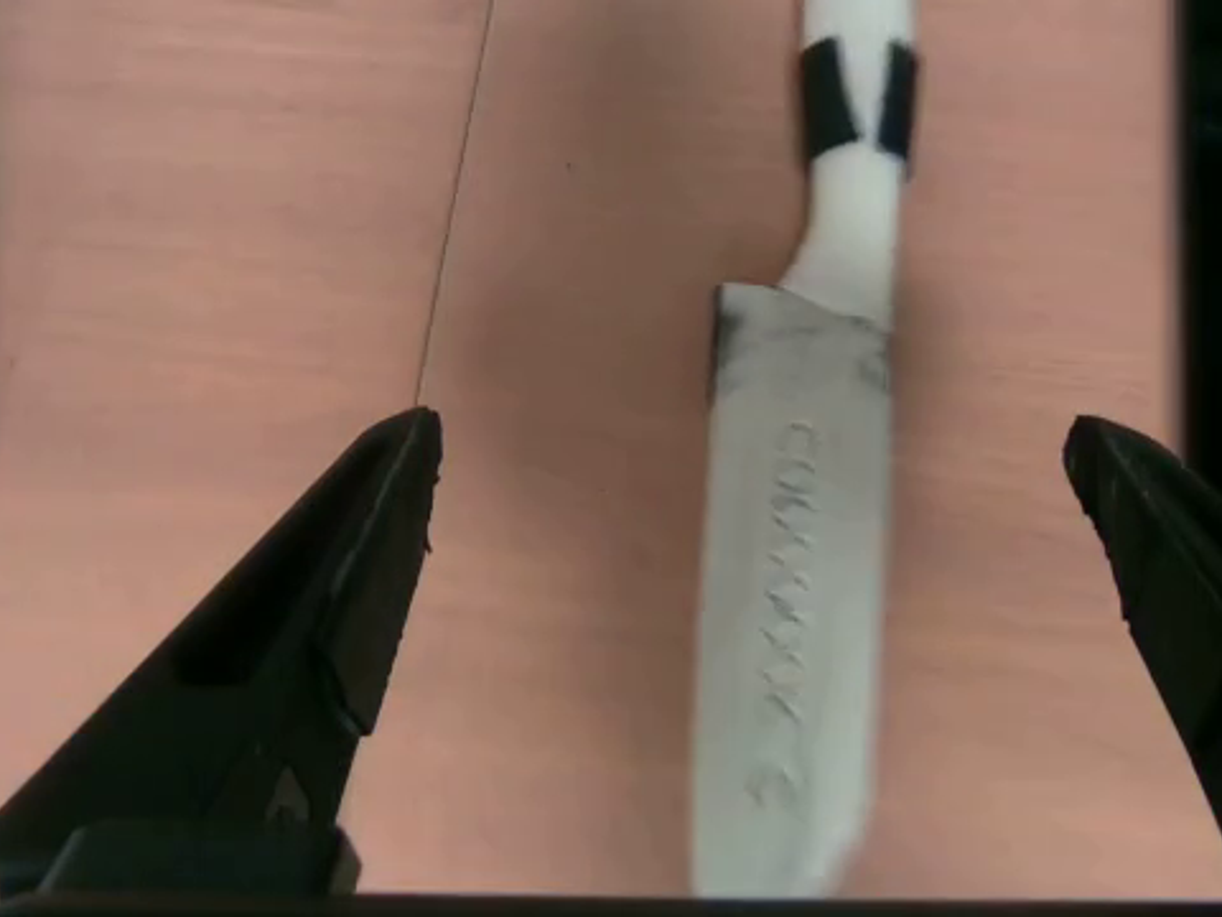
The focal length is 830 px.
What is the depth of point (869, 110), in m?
0.208
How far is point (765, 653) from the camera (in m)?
0.177
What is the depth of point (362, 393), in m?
0.201
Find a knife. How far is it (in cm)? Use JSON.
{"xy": [793, 638], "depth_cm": 17.7}
